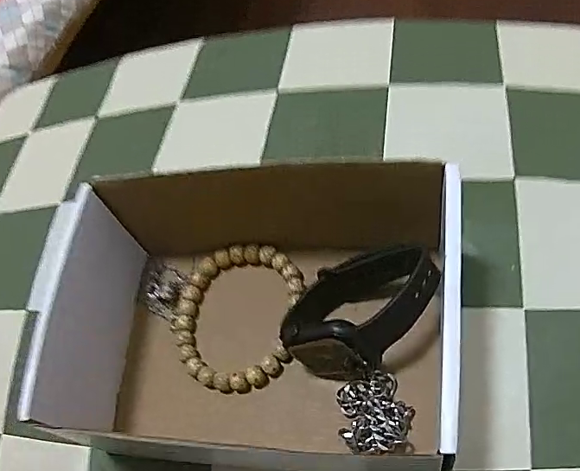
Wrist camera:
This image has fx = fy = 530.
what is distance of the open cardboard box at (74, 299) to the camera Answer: 246 mm.
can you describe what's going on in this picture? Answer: an open cardboard box sits on a green and white checkered surface. inside are a loop of tan beads, a black wristband that looks like a watch or fitness band, and two bunches of silvery metal. a bit of pale patterned fabric shows in the top left corner.
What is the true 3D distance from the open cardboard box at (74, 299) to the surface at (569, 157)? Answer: 283 mm.
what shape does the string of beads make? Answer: a round loop
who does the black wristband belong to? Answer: can't tell from the photo
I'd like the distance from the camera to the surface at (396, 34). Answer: 375 mm.
